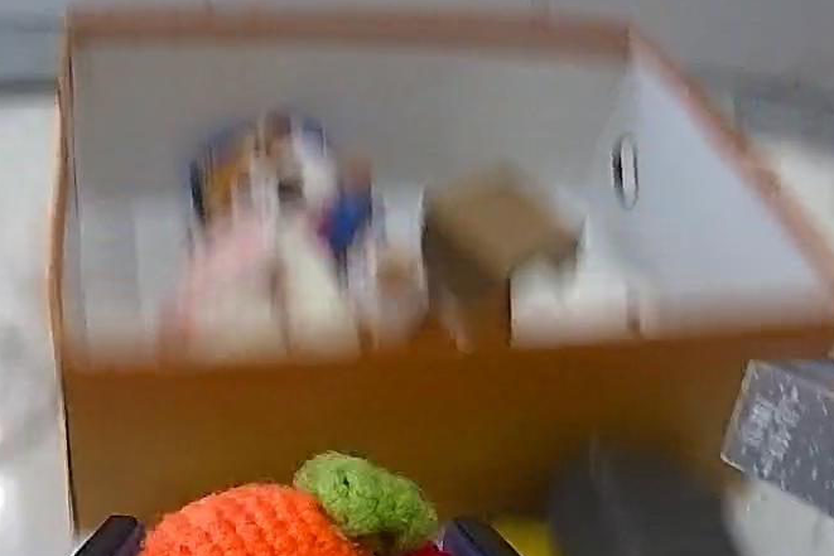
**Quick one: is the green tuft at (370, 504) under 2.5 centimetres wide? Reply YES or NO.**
YES.

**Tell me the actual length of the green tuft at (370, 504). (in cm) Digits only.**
1.9

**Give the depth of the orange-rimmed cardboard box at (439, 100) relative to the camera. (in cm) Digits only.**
46.7

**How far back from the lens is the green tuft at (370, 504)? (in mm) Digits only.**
131

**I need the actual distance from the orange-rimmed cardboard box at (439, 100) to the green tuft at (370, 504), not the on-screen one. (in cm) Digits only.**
36.7

